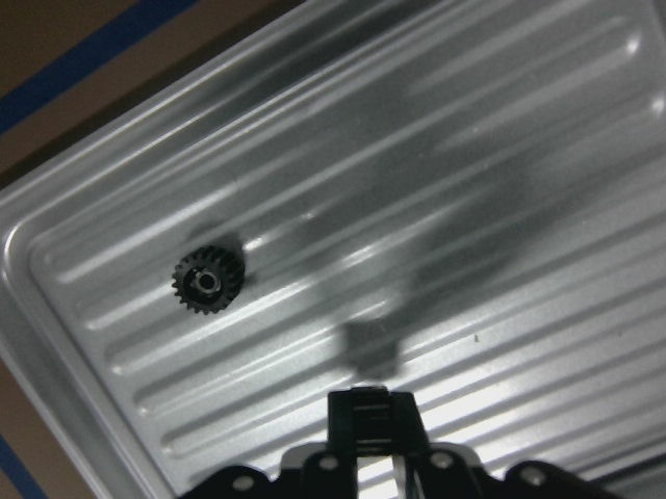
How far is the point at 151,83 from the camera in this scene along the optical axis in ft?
0.62

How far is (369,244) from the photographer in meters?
0.20

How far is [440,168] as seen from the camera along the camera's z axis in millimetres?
186

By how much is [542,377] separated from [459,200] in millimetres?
84

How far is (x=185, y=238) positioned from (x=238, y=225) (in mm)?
23

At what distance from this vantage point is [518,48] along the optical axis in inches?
6.85

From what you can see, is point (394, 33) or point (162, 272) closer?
point (394, 33)

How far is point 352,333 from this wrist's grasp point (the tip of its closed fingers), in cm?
5.0

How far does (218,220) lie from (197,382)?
0.07 m

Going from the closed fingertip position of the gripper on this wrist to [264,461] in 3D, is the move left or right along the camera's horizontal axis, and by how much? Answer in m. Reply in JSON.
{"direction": "left", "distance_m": 0.044}

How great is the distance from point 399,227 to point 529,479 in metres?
0.11

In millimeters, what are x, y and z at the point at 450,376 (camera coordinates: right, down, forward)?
(49, 54, 206)

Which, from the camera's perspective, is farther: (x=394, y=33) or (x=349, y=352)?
(x=349, y=352)

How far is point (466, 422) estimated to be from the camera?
0.696ft

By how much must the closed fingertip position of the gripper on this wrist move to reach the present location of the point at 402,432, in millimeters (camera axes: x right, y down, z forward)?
(6, -8, -29)

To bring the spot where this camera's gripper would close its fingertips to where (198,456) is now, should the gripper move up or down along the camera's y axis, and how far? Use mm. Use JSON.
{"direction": "down", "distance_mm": 38}

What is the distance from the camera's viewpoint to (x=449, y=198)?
0.19 metres

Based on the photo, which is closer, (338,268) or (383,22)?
(383,22)

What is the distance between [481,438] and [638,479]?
70 millimetres

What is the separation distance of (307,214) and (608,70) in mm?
122

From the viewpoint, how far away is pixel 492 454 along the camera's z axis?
0.699ft

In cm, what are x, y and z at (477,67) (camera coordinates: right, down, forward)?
(5.2, -6.7, 17.7)

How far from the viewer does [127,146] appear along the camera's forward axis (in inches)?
7.58

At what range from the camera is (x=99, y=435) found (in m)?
0.23

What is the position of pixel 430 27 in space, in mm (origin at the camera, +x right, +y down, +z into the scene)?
(34, -80, 175)
